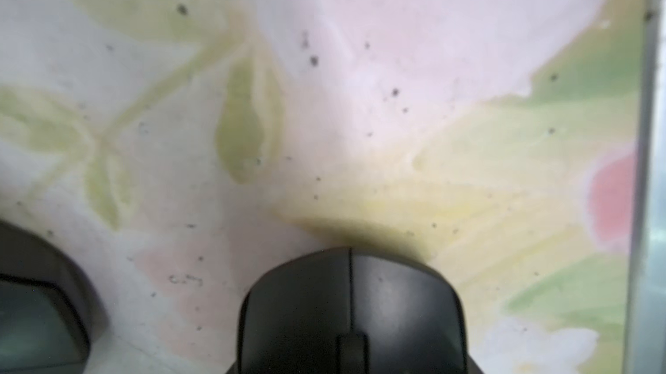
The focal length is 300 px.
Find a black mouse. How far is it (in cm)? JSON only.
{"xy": [308, 329], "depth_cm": 6.9}
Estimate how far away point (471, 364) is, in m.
0.085
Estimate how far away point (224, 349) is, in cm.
9.7
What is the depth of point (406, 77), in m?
0.063
